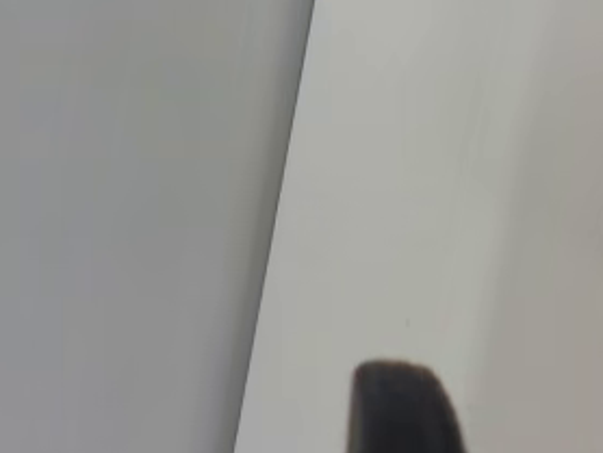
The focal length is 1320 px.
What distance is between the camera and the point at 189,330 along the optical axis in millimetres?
661

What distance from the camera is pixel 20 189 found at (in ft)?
1.89

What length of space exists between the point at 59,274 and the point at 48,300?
0.01m

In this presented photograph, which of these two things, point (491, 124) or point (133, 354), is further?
point (133, 354)

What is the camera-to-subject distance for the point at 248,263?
674 millimetres

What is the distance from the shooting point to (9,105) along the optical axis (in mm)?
561

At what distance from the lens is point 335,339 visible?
601mm

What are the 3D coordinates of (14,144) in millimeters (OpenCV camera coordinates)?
(-125, -36, 568)

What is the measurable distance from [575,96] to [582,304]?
72 mm

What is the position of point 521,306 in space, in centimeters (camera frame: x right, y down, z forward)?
(7.9, 2.9, 49.8)

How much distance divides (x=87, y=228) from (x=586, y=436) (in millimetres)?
246

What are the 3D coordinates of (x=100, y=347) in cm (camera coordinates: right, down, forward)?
(-9.5, 5.8, 62.9)

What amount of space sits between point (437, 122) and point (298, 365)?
0.15 meters

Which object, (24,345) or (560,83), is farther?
(24,345)

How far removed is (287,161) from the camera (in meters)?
0.65

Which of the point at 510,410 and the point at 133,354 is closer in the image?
the point at 510,410

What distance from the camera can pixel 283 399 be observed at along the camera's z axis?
0.64 m

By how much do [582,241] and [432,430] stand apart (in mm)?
370

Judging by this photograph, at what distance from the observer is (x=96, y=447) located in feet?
2.11

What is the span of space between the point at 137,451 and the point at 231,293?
0.09m

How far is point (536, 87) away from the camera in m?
0.49
